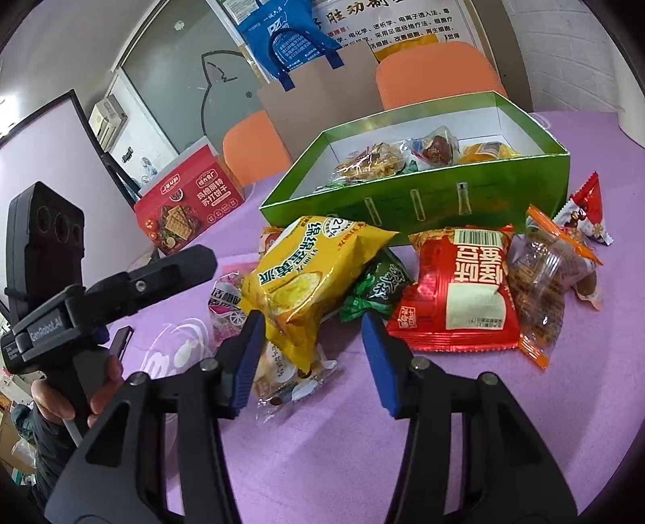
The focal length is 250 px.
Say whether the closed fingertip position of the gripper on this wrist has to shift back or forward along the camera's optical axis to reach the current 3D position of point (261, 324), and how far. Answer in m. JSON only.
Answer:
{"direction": "back", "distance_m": 0.023}

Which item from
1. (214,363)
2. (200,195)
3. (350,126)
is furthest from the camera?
(200,195)

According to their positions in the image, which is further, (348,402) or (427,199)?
(427,199)

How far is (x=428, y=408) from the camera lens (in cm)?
5.3

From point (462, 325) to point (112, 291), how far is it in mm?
170

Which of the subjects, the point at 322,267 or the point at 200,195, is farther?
the point at 200,195

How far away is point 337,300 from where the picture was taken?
0.497ft

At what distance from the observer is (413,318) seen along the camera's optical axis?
12.8cm

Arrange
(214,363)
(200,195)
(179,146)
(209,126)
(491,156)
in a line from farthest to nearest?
(179,146), (209,126), (200,195), (491,156), (214,363)

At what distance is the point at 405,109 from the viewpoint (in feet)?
0.930

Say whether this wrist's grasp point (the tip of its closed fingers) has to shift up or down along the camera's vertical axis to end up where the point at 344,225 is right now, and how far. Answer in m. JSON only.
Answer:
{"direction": "up", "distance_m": 0.055}

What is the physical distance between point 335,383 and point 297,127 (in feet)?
2.651

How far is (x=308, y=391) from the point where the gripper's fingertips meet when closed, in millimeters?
49

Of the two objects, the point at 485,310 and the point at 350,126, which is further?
the point at 350,126

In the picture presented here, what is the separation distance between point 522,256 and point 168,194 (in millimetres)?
551

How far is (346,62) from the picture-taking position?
0.580 metres

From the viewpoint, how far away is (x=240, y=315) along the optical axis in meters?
0.193

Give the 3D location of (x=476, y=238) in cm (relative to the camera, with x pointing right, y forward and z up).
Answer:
(9.9, 12.5, 0.9)

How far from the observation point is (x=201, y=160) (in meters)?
0.446

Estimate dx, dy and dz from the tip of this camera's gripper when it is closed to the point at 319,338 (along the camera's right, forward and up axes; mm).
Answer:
(5, 51, -28)

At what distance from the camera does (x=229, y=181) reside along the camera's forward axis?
469 mm

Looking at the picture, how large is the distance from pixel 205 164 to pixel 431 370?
50.1 cm

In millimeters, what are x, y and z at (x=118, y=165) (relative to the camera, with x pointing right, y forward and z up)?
(-608, 569, 280)

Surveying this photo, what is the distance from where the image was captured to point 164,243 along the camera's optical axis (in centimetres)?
48.5

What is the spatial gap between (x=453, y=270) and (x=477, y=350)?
0.049 m

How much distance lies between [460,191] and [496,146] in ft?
0.301

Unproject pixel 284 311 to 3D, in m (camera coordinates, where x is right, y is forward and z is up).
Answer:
(-0.015, 0.138, -0.033)
